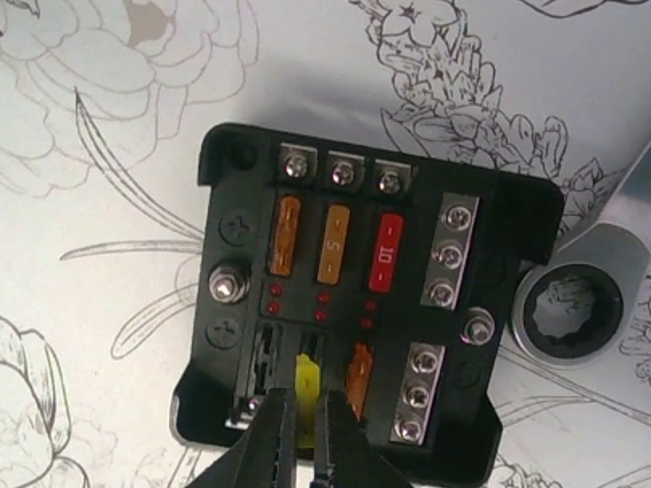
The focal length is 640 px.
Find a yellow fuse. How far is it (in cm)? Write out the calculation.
Pixel: (337, 216)
Edges: (327, 284), (340, 206)
Apparent size = √((340 − 327)² + (284 − 206)²) = 79 px
Real size ≈ 2.0 cm
Distance = focal length × real size ÷ apparent size = 640 × 2.0 ÷ 79 = 16.2 cm
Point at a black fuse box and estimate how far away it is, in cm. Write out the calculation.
Pixel: (360, 268)
Edges: (199, 281), (501, 332)
Apparent size = √((501 − 199)² + (332 − 281)²) = 306 px
Real size ≈ 8.3 cm
Distance = focal length × real size ÷ apparent size = 640 × 8.3 ÷ 306 = 17.4 cm
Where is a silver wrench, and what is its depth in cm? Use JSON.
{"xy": [603, 260], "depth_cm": 17.7}
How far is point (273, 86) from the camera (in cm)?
17.6
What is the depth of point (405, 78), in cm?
17.5
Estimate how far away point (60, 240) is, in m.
0.190
